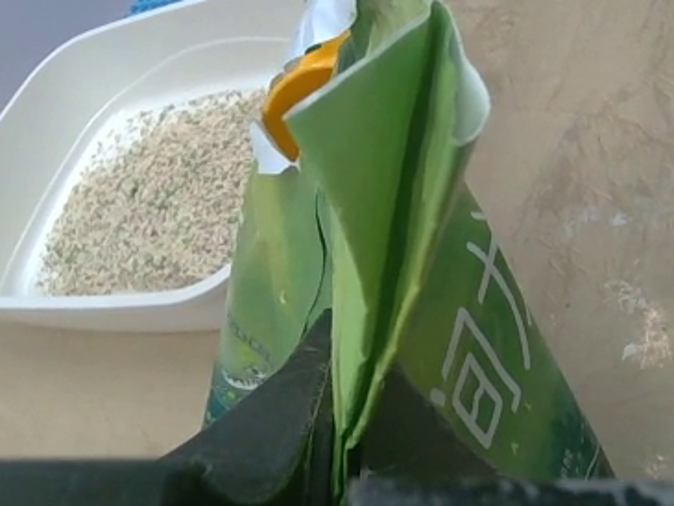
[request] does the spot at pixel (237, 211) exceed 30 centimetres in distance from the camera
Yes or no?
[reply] yes
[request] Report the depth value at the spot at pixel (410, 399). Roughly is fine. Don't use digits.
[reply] ten centimetres
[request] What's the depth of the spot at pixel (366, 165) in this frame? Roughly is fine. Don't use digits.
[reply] eight centimetres
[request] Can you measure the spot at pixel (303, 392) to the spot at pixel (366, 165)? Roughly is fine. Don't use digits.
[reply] four centimetres
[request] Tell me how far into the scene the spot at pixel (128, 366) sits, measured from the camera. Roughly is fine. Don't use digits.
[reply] fifty-one centimetres
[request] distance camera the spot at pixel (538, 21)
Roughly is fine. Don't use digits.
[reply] forty-nine centimetres
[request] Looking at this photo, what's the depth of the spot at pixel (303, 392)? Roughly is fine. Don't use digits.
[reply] ten centimetres
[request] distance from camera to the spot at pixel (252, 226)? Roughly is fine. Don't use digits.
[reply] twenty-one centimetres
